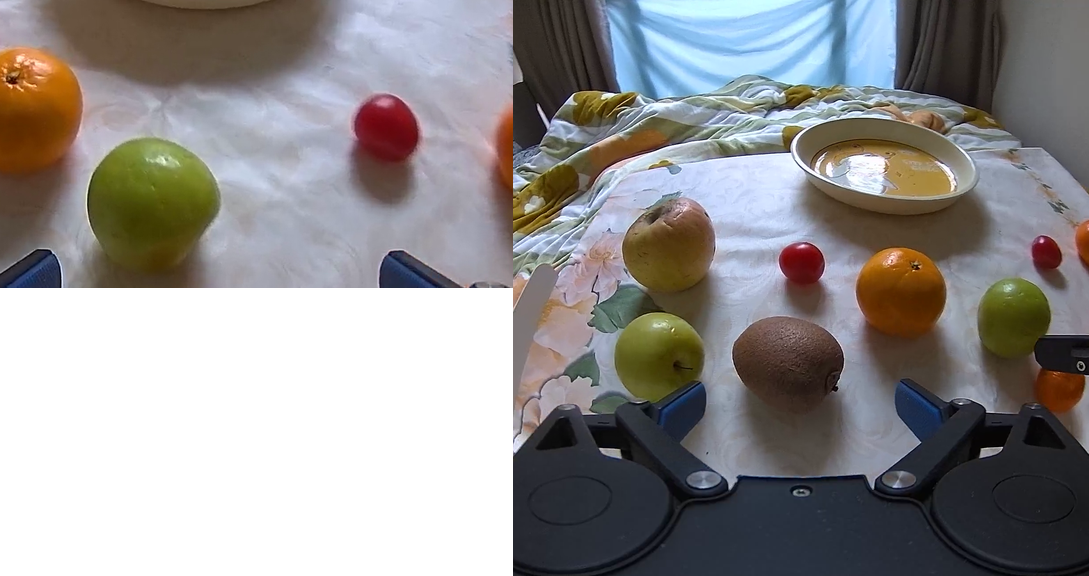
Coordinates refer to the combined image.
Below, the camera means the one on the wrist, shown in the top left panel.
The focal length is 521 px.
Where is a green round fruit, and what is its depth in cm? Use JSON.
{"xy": [152, 203], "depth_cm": 17.8}
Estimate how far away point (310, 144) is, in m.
0.25
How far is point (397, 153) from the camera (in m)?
0.23
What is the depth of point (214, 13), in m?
0.29
